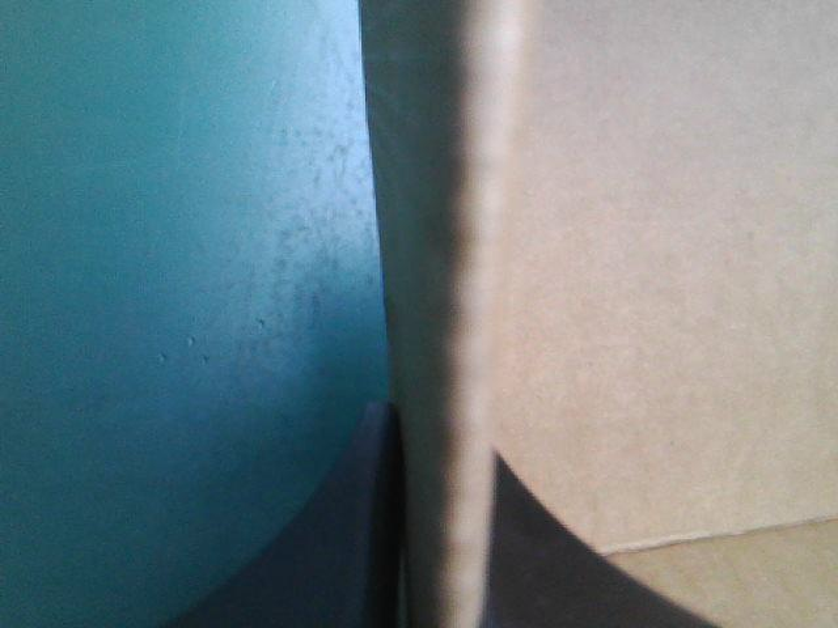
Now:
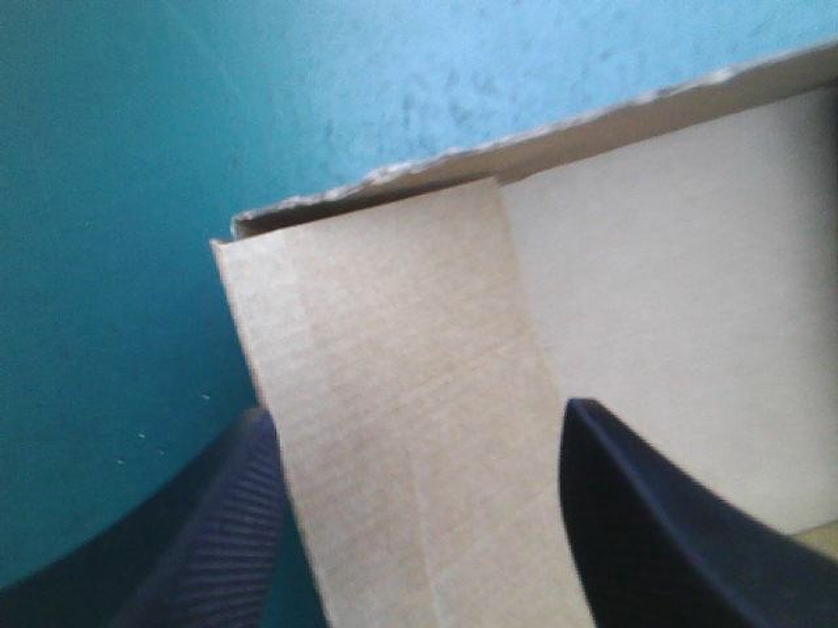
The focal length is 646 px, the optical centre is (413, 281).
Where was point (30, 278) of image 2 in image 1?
[128, 168]
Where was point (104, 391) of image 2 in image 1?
[152, 286]
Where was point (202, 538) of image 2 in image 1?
on the gripper
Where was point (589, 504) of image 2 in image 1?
on the gripper
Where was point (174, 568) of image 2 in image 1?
on the gripper
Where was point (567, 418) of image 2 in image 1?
on the gripper
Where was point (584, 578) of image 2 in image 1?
on the gripper
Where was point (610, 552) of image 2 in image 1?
on the gripper
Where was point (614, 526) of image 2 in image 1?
on the gripper
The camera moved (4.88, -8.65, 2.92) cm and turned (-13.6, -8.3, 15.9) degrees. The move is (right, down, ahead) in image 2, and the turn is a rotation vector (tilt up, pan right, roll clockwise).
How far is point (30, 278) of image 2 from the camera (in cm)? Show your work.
In image 1: (128, 168)
Lens distortion: small
With the camera's turn undone = (128, 168) rotated by (13.6, 8.3, -15.9) degrees = (180, 86)
Disparity in y = 86 - 278 = -192 px
Pixels from centre = 86 - 281 = -195 px
Depth = (focal length * move down - pixels from centre * move ahead) / disparity = (646 * (-8.65) - (-195) * 2.92) / (-192) = (-5587.9 - (-569.4)) / (-192) = -5018.5 / (-192) = 26.1 cm
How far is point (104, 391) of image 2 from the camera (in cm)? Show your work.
In image 1: (152, 286)
Lens distortion: small
With the camera's turn undone = (152, 286) rotated by (13.6, 8.3, -15.9) degrees = (242, 193)
Disparity in y = 193 - 391 = -198 px
Pixels from centre = 193 - 281 = -88 px
Depth = (focal length * move down - pixels from centre * move ahead) / disparity = (646 * (-8.65) - (-88) * 2.92) / (-198) = (-5587.9 - (-256.96)) / (-198) = -5330.94 / (-198) = 26.9 cm
